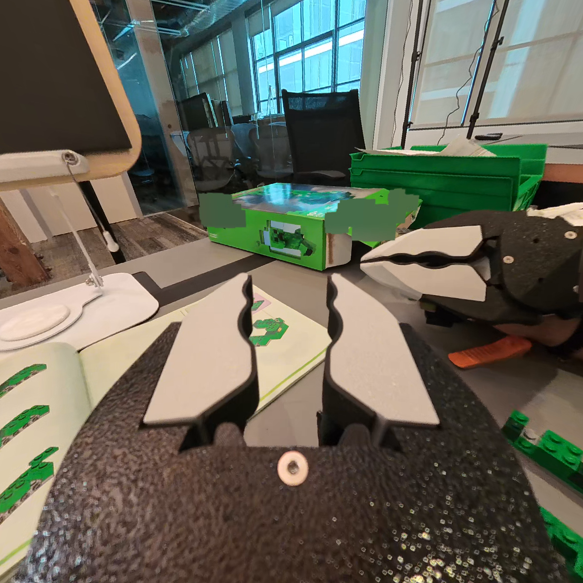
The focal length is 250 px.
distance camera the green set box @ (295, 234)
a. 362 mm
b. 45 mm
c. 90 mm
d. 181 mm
a.
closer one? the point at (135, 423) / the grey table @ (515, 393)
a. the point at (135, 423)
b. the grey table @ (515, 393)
a.
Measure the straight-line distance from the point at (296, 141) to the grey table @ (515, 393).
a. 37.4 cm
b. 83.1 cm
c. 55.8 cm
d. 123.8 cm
d.
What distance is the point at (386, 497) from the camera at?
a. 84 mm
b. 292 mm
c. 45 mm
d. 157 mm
c.
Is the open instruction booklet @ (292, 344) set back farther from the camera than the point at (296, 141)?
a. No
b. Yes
a.
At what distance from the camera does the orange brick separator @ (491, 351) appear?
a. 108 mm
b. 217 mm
b.
